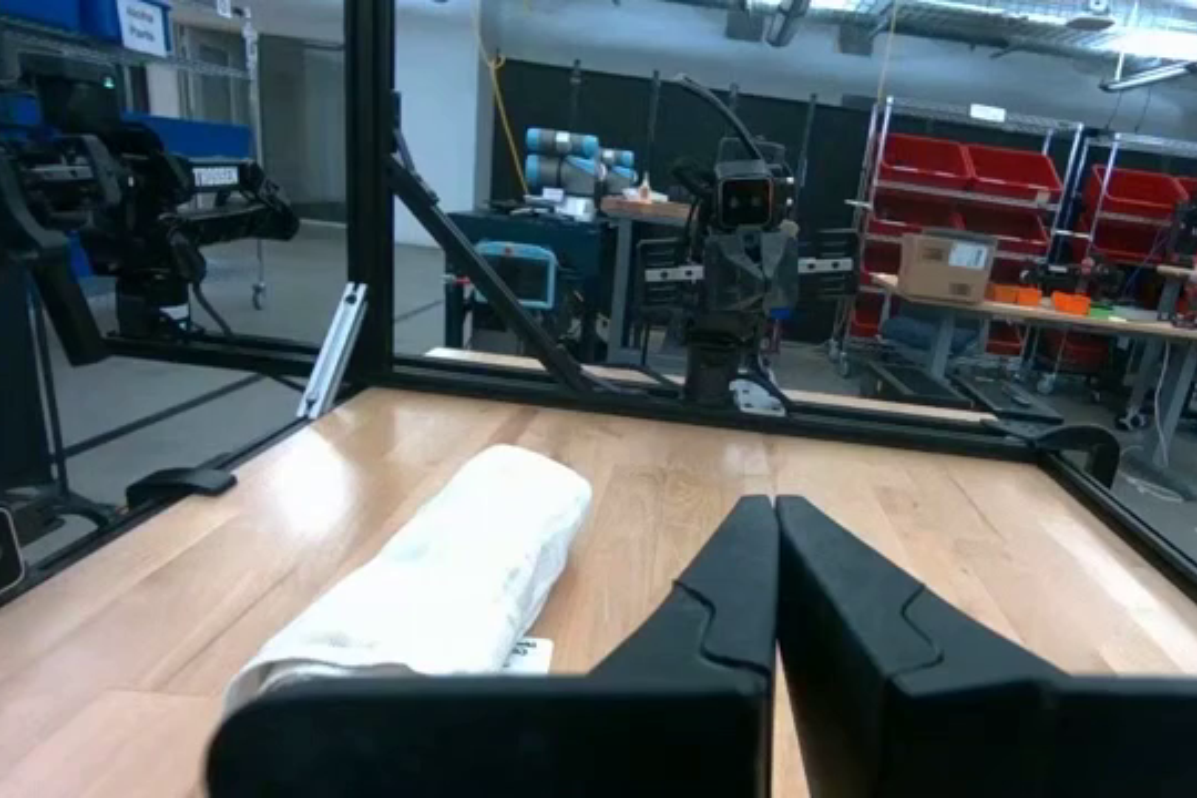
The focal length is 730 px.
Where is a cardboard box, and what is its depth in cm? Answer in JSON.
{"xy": [949, 256], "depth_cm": 286.5}
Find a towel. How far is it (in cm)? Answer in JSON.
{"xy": [426, 612], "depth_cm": 30.5}
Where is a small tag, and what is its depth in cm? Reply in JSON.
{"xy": [983, 111], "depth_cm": 444.1}
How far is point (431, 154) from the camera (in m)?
4.605
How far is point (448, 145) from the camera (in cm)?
458.9
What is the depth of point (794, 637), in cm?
8.6
